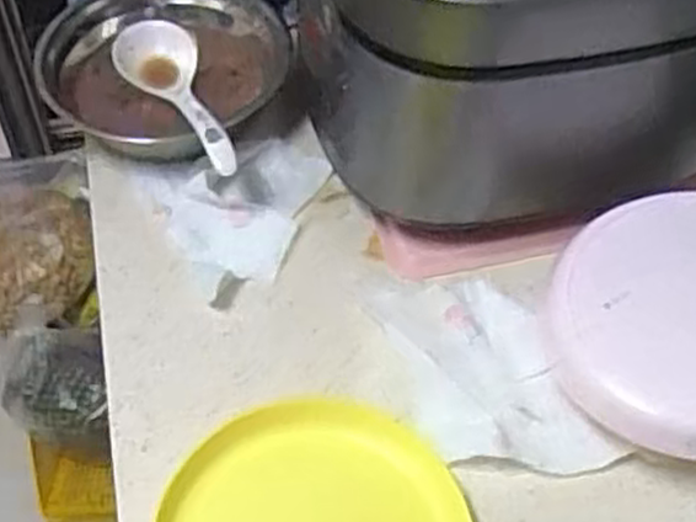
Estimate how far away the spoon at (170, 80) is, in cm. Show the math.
Opposite edges: (112, 41), (237, 168)
True size parallel to the image plane ≈ 13.7 cm
Size in pixels = √((237 − 112)² + (168 − 41)²) = 178 px
Focal length ≈ 950 px
Distance = focal length × true size ÷ size in pixels = 950 × 13.7 ÷ 178 = 73.1 cm
